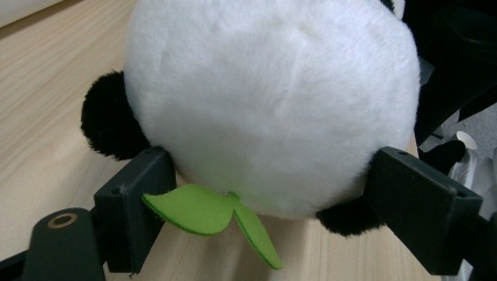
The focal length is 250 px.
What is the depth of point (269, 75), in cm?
6.8
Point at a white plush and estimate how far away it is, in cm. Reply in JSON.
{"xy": [273, 83], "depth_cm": 6.8}
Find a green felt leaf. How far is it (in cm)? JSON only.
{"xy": [192, 207], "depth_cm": 6.9}
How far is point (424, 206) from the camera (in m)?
0.066
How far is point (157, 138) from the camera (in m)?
0.084
